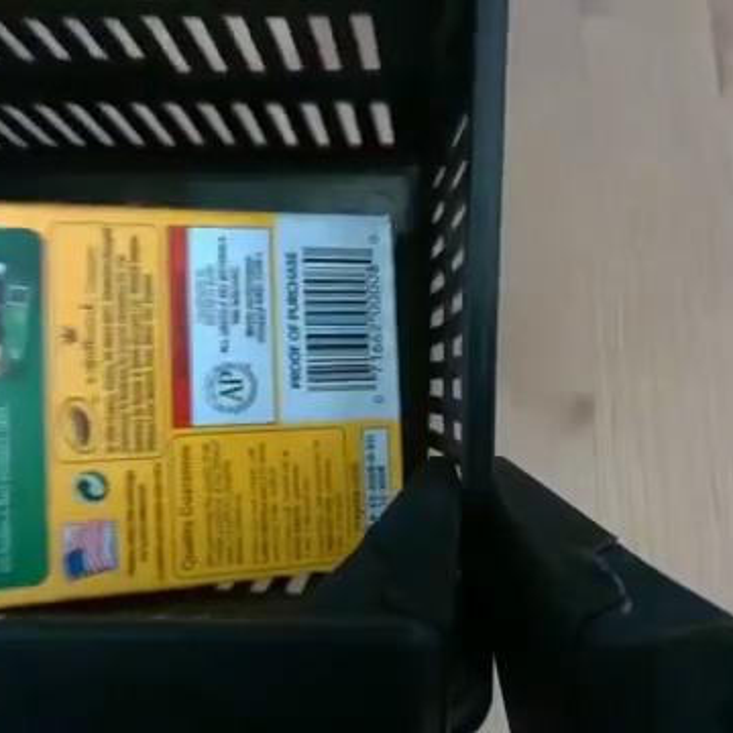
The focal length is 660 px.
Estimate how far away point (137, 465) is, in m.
0.12
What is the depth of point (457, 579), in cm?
6.8
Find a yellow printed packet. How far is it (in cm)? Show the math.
Position in the image: (115, 410)
Endpoints: (74, 206), (74, 597)
Span in the image = 597 - 206 = 391 px
True span ≈ 7.1 cm
Depth = focal length * true span / span in the image = 660 * 7.1 / 391 = 12.0 cm
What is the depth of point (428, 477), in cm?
9.5
